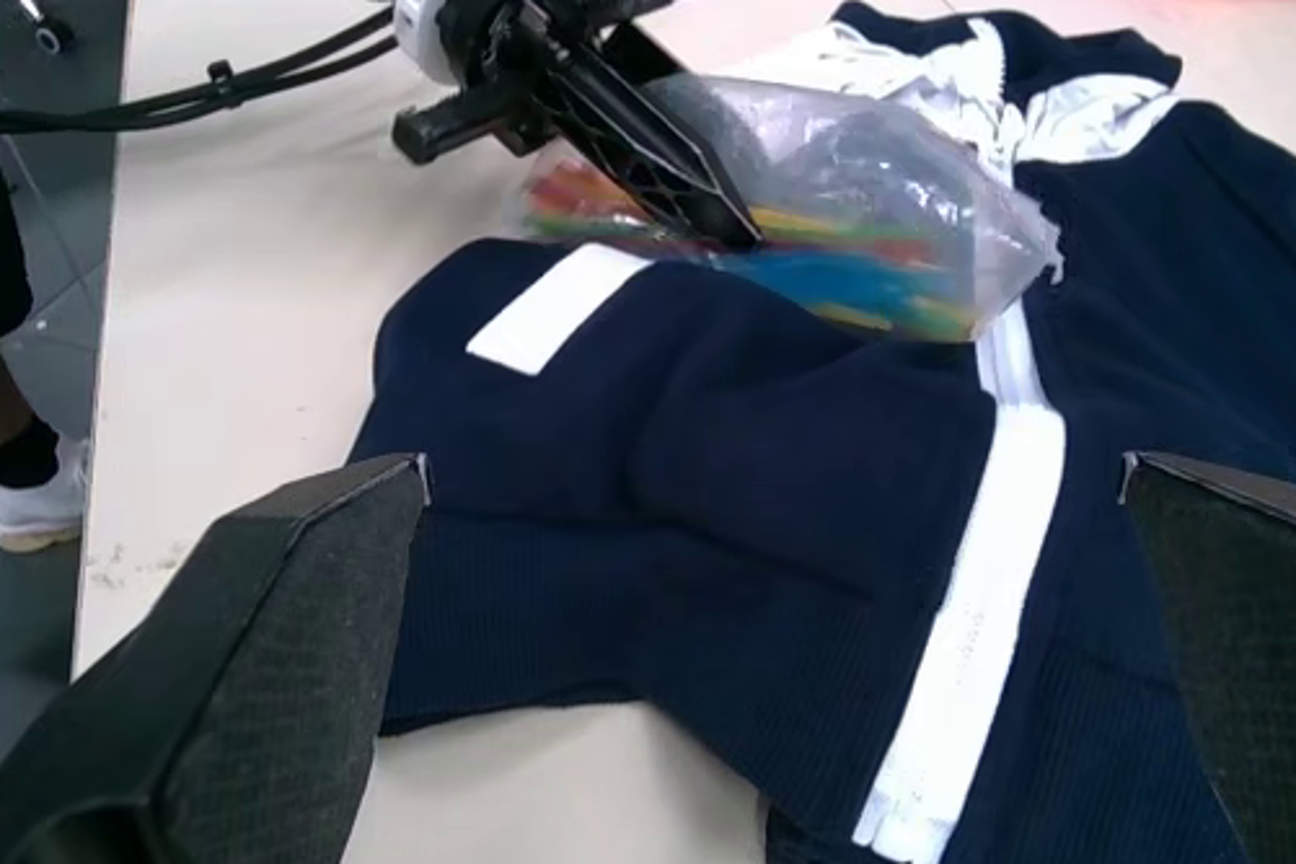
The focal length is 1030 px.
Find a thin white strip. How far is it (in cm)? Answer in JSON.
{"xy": [544, 316], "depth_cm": 24.9}
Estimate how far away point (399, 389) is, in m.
0.25
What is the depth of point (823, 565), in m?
0.21
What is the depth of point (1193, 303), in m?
0.33
